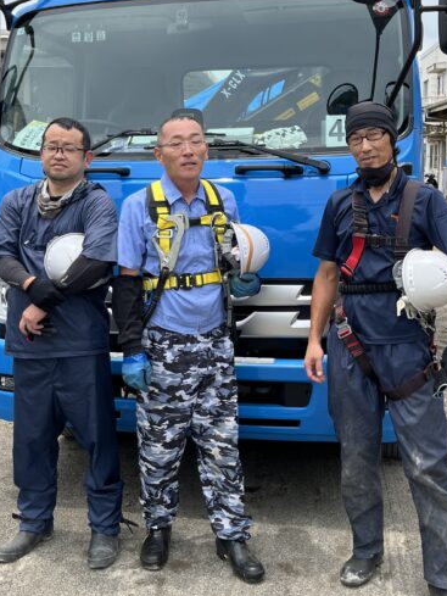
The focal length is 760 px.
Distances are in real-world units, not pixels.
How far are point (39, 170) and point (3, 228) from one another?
1.43 feet

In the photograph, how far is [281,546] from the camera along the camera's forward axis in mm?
3560

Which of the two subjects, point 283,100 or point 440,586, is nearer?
point 440,586

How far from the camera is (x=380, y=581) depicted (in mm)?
3249

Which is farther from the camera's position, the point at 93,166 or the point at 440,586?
the point at 93,166

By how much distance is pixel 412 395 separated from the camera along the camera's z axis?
2972 mm

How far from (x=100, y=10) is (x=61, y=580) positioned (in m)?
2.75

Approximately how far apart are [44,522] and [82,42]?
238 cm

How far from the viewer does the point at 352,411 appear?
3099 millimetres

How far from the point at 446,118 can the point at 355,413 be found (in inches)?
1073

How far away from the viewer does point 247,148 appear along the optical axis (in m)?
3.51

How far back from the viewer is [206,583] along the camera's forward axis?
10.7 feet

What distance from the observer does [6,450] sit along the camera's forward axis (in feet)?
15.6

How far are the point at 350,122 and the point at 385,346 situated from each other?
89cm

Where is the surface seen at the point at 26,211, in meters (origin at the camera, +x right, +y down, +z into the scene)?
(-0.87, -0.38, 3.33)

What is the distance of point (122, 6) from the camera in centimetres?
388

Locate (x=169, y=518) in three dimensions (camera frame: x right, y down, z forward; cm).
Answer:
(-23, 96, 340)

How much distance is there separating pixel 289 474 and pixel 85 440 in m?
1.44

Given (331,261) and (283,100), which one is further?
(283,100)

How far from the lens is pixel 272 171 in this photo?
134 inches

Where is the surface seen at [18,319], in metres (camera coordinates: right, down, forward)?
(-0.89, 0.09, 3.33)
